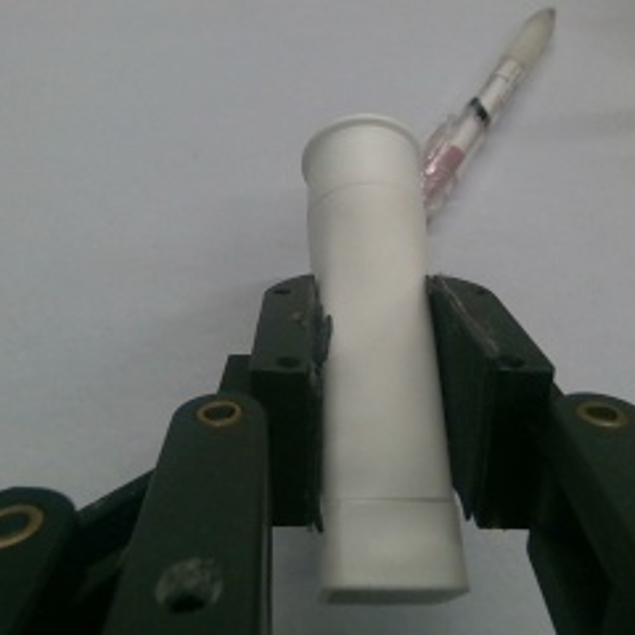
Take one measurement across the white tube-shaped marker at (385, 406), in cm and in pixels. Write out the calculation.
True size ≈ 7.7 cm
Opposite edges: (370, 116), (395, 592)
Size in the image = sqrt((395 - 370)^2 + (592 - 116)^2) = 477 px
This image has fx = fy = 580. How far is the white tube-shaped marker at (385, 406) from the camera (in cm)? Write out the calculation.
Distance = focal length * true size / size in the image = 580 * 7.7 / 477 = 9.4 cm
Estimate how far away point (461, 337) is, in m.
0.083
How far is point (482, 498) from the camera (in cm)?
7.6
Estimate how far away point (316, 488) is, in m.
0.080
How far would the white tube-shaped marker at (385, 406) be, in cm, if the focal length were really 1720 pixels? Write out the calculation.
Distance = focal length * true size / size in the image = 1720 * 7.7 / 477 = 27.8 cm
